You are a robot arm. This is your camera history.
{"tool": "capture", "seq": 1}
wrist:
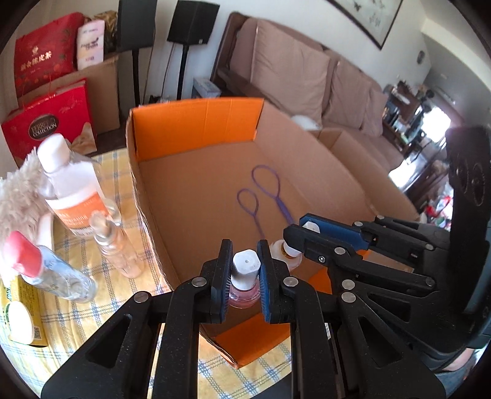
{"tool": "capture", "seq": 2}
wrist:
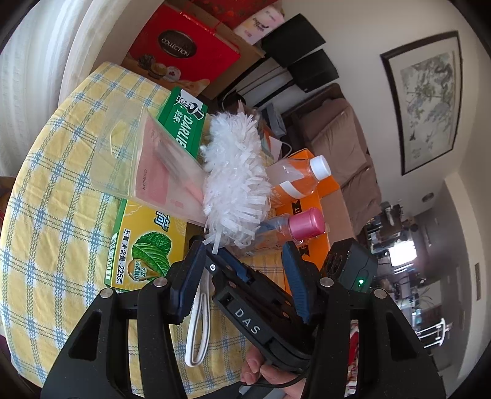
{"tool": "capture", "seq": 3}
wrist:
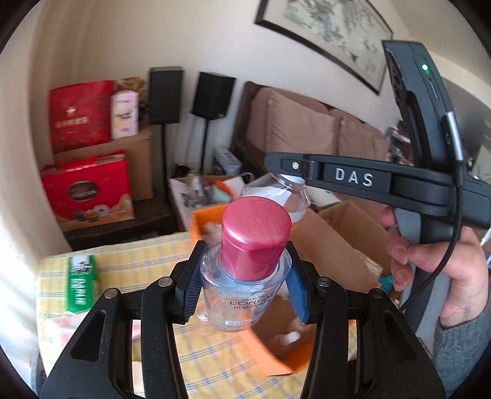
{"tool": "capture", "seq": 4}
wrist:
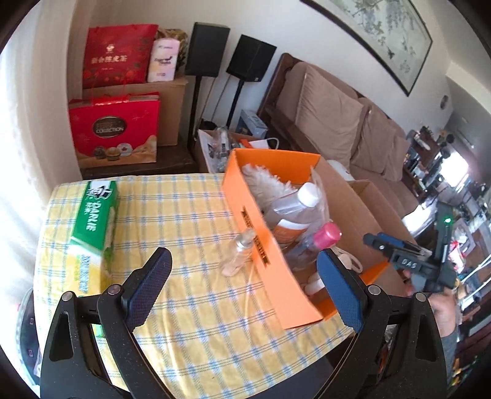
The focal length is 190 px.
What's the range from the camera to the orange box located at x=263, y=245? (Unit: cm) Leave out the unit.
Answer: 25
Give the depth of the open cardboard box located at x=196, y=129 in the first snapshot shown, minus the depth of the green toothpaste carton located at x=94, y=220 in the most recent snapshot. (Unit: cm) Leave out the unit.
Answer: 9
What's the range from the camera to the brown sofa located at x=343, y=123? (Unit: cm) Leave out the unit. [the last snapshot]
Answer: 98
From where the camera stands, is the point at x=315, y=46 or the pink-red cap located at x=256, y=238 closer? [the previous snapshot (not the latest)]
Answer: pink-red cap located at x=256, y=238
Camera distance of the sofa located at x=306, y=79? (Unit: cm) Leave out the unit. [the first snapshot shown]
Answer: 84
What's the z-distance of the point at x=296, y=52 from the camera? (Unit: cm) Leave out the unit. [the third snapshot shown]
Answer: 95
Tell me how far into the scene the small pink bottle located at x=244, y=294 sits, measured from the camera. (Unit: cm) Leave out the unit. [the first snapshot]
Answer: 12
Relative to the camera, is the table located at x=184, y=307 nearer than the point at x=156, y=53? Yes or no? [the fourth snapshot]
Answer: Yes.
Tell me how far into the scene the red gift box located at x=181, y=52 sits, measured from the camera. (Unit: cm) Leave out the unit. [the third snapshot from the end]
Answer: 38
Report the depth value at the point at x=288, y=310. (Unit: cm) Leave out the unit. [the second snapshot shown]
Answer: 10
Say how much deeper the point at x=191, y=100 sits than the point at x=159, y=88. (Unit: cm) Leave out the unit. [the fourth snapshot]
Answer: 34
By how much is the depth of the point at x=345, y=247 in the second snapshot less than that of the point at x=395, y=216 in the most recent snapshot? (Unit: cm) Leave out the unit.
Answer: 36
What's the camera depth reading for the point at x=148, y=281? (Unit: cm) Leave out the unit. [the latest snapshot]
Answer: 8
